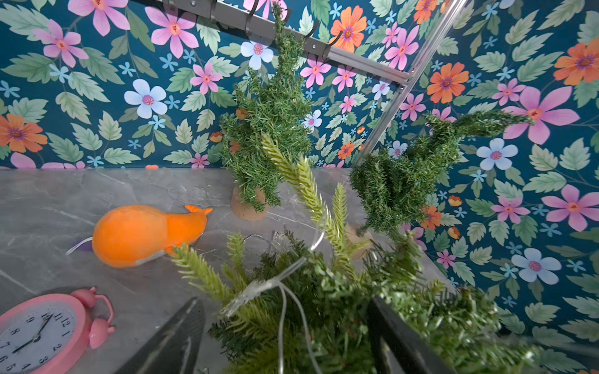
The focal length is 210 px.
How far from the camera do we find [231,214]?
0.58 meters

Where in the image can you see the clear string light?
(252, 291)

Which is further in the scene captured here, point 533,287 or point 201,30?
point 533,287

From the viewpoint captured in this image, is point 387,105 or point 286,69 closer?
point 286,69

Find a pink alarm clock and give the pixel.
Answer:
[39, 330]

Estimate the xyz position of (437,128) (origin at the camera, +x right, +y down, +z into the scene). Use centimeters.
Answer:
(28.7, -10.9, 40.4)

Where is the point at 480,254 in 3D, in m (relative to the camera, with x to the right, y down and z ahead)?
(0.611, 0.196, 0.666)

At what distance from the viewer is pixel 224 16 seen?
0.44 m

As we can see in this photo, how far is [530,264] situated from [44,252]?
112.6 centimetres

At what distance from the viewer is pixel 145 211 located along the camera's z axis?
39.4cm

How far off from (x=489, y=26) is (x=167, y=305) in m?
1.04

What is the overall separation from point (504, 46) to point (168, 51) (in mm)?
873

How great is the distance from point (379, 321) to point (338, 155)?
896mm

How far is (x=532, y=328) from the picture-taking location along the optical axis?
1.910 feet

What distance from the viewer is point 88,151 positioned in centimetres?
51.9

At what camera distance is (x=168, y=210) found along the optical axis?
521 mm

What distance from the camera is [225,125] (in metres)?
0.46

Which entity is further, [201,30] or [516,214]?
[516,214]

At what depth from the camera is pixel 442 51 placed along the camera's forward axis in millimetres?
708
